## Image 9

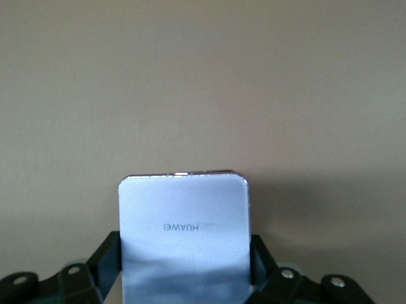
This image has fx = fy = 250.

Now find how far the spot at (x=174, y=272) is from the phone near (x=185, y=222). The Euclidean distance from the phone near (x=185, y=222) to the spot at (x=174, y=272) measures 2.8cm.
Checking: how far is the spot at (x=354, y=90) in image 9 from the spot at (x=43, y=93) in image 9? From the spot at (x=354, y=90) in image 9 to the spot at (x=43, y=93) in image 9 it is 21.7cm.
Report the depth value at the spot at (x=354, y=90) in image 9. Relative to the camera, the spot at (x=354, y=90) in image 9 sits at a depth of 16.1cm.
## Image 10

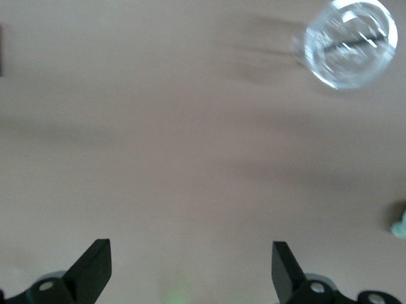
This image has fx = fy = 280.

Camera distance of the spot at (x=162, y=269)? The spot at (x=162, y=269) is at a depth of 61.6cm.
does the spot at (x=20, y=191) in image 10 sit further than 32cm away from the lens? yep
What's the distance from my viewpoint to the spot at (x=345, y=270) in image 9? The camera's distance to the spot at (x=345, y=270) in image 9 comes out to 15.5cm.
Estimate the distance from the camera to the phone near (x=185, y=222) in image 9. The phone near (x=185, y=222) in image 9 lies at roughly 13.5cm from the camera.
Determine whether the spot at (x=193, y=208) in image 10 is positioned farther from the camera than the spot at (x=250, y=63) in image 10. yep
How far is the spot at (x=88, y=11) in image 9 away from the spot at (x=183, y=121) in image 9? Going straight from the spot at (x=88, y=11) in image 9 to the spot at (x=183, y=121) in image 9 covers 11.0cm.
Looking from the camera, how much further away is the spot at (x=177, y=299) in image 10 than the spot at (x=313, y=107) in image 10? With the spot at (x=313, y=107) in image 10 set to zero depth, the spot at (x=177, y=299) in image 10 sits at 18.1cm.
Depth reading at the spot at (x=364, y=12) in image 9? Judging by eye, the spot at (x=364, y=12) in image 9 is 16.3cm from the camera.
